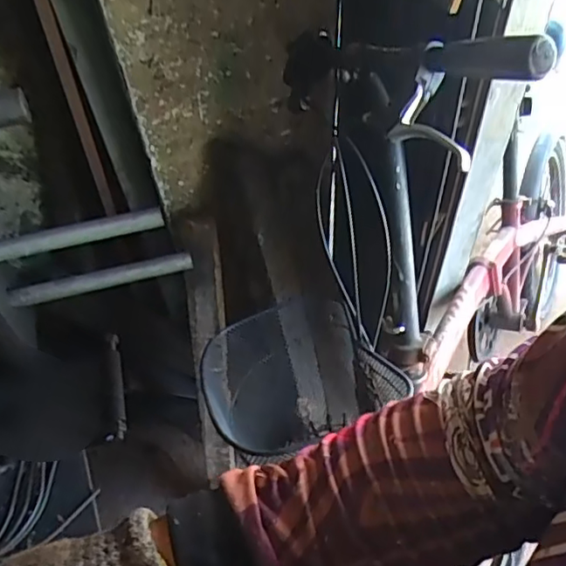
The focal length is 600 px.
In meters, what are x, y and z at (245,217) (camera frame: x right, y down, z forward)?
(-0.064, -0.110, 1.057)

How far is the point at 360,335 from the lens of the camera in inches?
31.23

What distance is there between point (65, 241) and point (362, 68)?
419mm

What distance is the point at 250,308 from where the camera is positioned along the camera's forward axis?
3.735 feet

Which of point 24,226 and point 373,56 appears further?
point 24,226

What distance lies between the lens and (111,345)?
1.052 metres

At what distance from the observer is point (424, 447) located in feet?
1.038

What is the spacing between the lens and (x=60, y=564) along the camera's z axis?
11.84 inches

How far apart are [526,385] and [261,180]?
2.598 feet

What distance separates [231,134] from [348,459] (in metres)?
0.726

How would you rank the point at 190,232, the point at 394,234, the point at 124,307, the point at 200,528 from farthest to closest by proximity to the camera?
the point at 124,307
the point at 190,232
the point at 394,234
the point at 200,528

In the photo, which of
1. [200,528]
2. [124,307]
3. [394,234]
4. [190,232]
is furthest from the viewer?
[124,307]

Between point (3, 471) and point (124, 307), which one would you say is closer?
point (3, 471)

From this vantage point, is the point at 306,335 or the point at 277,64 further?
the point at 306,335

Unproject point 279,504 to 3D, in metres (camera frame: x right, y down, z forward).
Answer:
(-0.002, 0.122, 0.322)

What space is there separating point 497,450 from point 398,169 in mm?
467

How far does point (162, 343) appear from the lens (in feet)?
4.212

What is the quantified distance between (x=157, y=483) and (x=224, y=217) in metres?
0.640

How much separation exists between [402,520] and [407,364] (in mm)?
516

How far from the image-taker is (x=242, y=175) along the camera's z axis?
3.318ft

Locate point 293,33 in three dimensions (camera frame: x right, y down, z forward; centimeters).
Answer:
(1.8, -35.2, 89.0)

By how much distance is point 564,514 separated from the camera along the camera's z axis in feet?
0.732

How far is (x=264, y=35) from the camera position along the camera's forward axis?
2.845 ft
